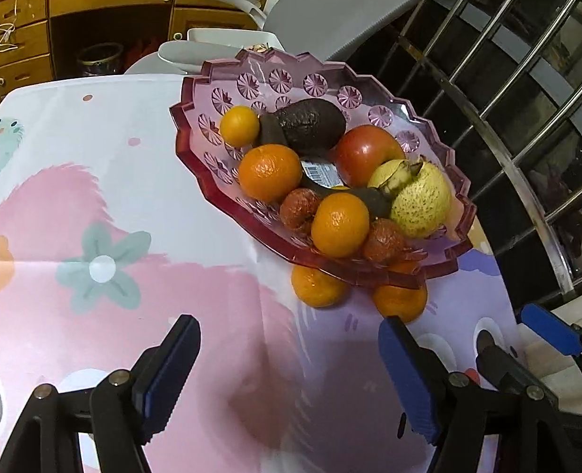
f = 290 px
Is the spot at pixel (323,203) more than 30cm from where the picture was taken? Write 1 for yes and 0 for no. 0
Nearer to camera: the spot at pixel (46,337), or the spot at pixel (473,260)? the spot at pixel (46,337)
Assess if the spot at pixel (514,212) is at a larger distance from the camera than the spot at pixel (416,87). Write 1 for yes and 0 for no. 0
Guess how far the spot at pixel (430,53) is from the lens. 53.1cm
